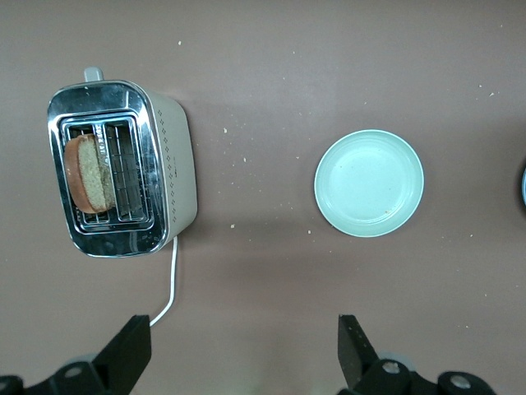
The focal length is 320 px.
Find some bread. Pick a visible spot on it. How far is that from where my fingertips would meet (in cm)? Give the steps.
Where the fingertips would meet: pixel (245, 321), depth: about 16.4 cm
Bread: pixel (88, 176), depth: about 41.2 cm
Forward = object depth - fingertip depth = 41.2 - 16.4 = 24.8 cm
Right of the fingertips: about -22.0 cm
Down from the fingertips: about -9.4 cm
Straight-line distance = sqrt(forward^2 + right^2 + down^2) = sqrt(24.8^2 + (-22.0)^2 + (-9.4)^2) = 34.5 cm
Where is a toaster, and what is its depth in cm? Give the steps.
Pixel: (137, 125)
Opposite edges: (111, 81), (137, 255)
Size in the image = sqrt((137 - 111)^2 + (255 - 81)^2) = 176 px
Actual size: about 24.2 cm
Distance = focal length * actual size / size in the image = 320 * 24.2 / 176 = 44.0 cm
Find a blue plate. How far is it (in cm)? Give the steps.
Pixel: (370, 174)
Opposite edges: (314, 183), (423, 183)
Size in the image = 423 - 314 = 109 px
Actual size: about 19.8 cm
Distance = focal length * actual size / size in the image = 320 * 19.8 / 109 = 58.1 cm
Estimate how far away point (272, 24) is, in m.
0.564
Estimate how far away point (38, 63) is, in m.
0.599
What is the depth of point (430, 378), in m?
0.665
